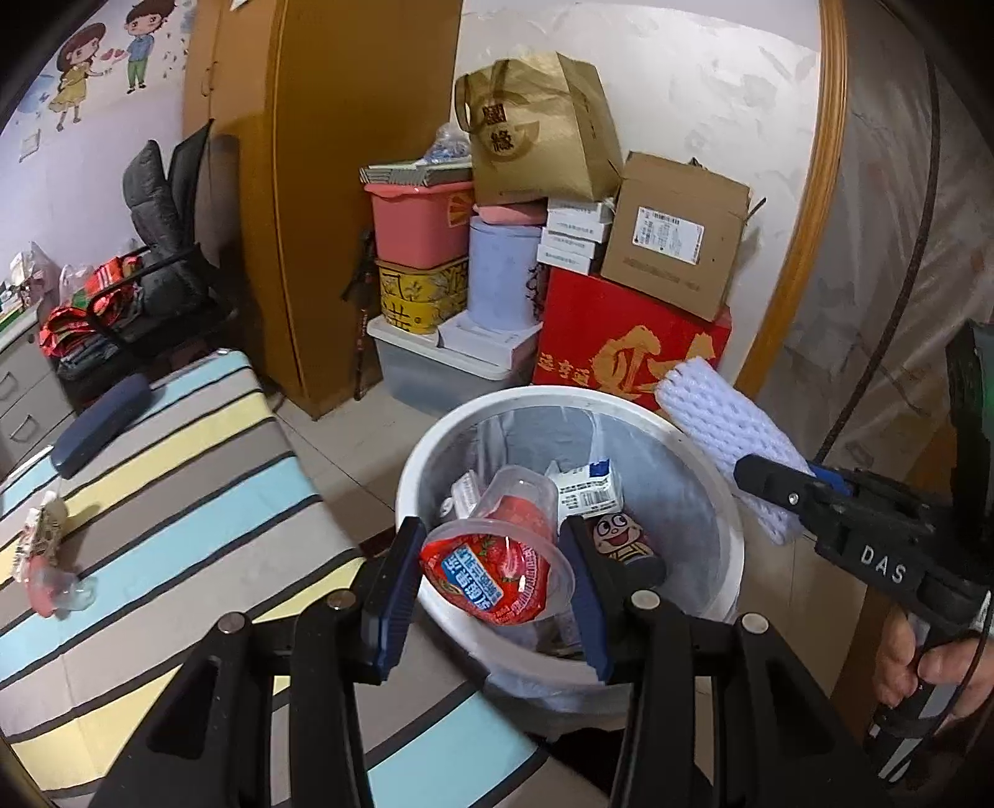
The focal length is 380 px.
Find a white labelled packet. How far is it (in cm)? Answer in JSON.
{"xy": [588, 488], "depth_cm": 30.2}
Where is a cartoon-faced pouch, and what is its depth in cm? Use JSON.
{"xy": [622, 544], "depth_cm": 27.5}
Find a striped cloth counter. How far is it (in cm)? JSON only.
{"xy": [187, 485], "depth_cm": 22.0}
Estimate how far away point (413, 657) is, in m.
0.165
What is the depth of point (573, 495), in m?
0.307
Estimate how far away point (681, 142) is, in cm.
56.4
